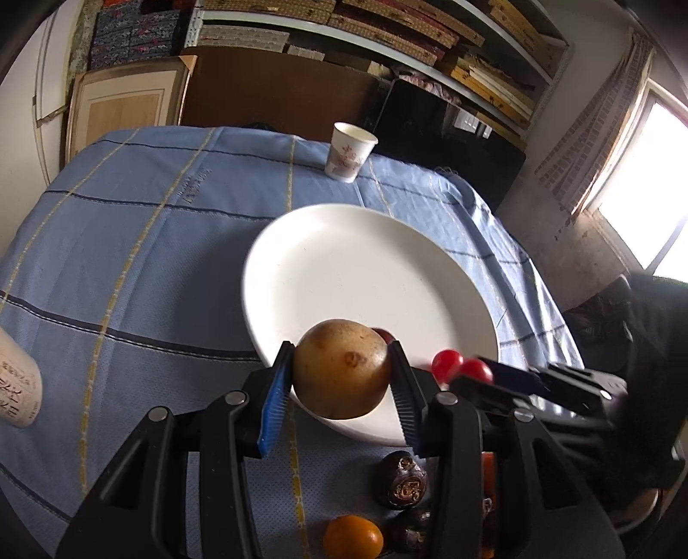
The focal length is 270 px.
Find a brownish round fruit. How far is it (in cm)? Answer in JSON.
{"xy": [342, 369], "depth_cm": 9.7}
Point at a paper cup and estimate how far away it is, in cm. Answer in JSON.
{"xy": [352, 144], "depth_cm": 36.0}
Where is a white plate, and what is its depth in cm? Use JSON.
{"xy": [321, 262], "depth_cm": 26.7}
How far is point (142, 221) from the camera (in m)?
0.224
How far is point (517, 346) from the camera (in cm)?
30.6
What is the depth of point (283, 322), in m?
0.207
